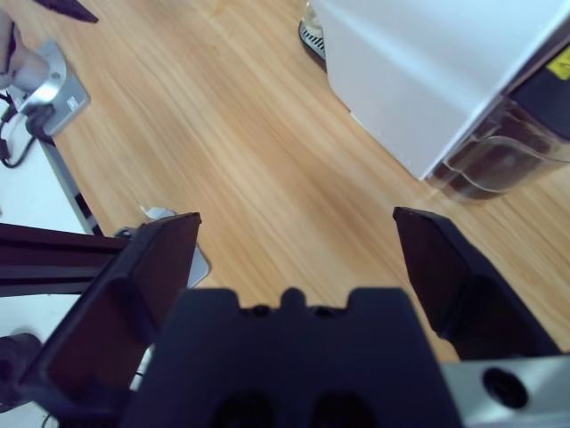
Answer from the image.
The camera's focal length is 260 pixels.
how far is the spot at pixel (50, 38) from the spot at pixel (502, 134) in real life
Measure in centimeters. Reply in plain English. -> In the real scene, the spot at pixel (502, 134) and the spot at pixel (50, 38) are separated by 76.1cm, point to point.
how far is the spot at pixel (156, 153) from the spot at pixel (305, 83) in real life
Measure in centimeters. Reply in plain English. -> In the real scene, the spot at pixel (305, 83) and the spot at pixel (156, 153) are separated by 24.5cm, point to point.
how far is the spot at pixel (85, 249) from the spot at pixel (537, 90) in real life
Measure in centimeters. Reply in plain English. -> In the real scene, the spot at pixel (537, 90) and the spot at pixel (85, 249) are separated by 36.8cm, point to point.
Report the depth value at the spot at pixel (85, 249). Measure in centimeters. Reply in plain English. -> Along the camera's viewing axis, the spot at pixel (85, 249) is 24.8cm out.
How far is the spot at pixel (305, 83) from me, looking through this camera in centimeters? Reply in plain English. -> From where the picture was taken, the spot at pixel (305, 83) is about 37.1cm away.
